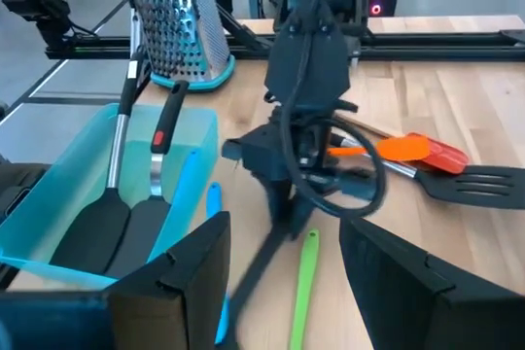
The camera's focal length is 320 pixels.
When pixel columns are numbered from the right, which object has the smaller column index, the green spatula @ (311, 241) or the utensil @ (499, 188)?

the utensil

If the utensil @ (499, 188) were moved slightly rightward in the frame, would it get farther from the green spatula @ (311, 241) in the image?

yes

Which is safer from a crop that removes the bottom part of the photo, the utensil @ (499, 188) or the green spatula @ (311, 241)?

the utensil

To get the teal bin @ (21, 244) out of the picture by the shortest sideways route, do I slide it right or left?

left

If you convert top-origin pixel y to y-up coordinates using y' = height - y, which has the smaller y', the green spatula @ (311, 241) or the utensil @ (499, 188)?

the green spatula

